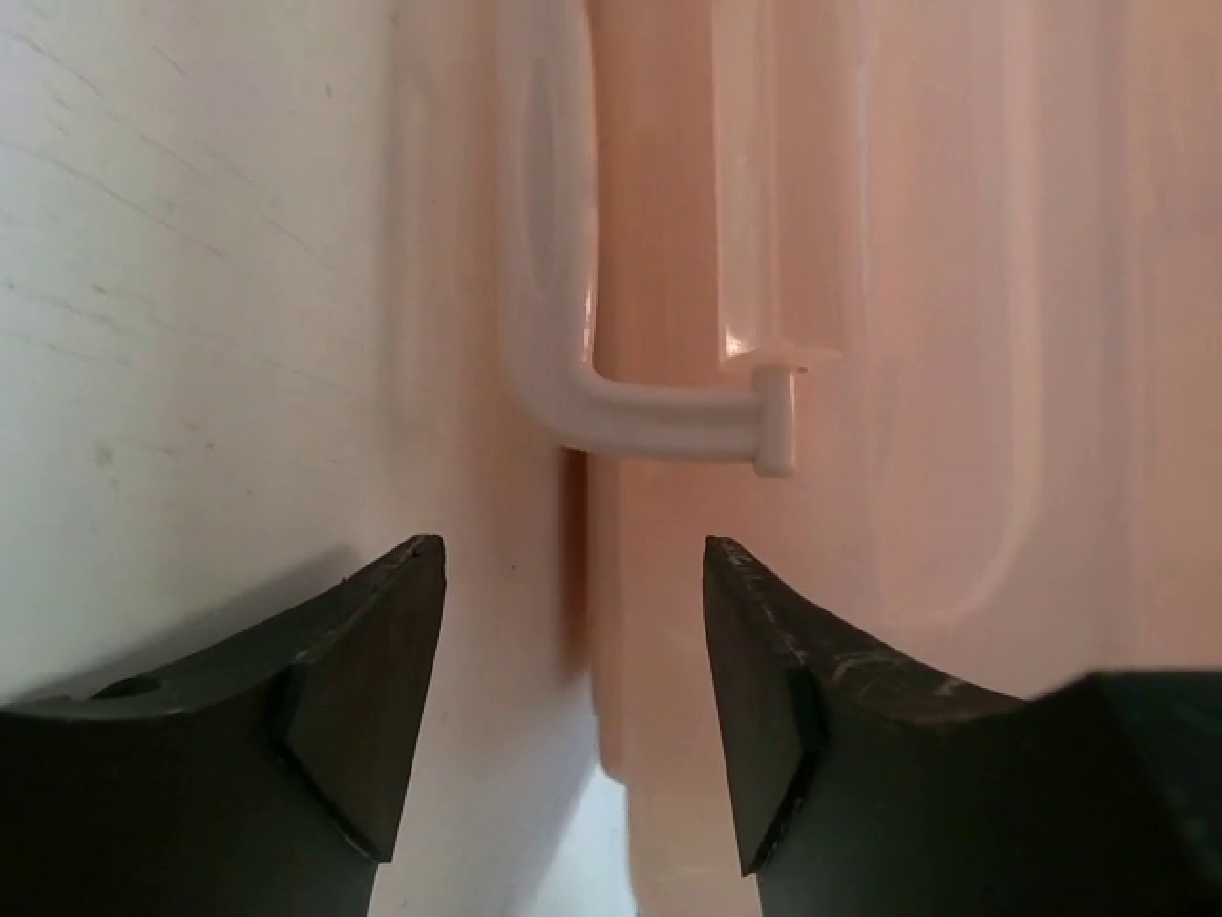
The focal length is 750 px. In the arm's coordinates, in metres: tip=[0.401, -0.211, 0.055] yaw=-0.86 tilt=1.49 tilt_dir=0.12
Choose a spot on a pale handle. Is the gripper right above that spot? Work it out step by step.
Pale handle: pixel (650, 411)
Going straight down, the gripper lands at: (396, 548)
Gap right in the image ≈ -0.011 m (as if seen from straight overhead; perspective puts the point's pixel right of the landing spot)
Gap up in the image ≈ 0.025 m
Image right, in the arm's axes = (cos(yaw), sin(yaw)) = (cos(-0.86), sin(-0.86)) = (0.652, -0.758)
Image up, in the arm's axes = (-sin(yaw), cos(yaw)) = (0.758, 0.652)
Move = gap right · image right + gap up · image up = -0.011 · (0.652, -0.758) + 0.025 · (0.758, 0.652) = (0.012, 0.025) m
Goal = tip + move = (0.401, -0.211) + (0.012, 0.025) = (0.413, -0.186) m
Distance to move = √(0.012² + 0.025²) = 0.028 m
Lined up (within 0.02 m)? 0.028 ≥ 0.02, so no
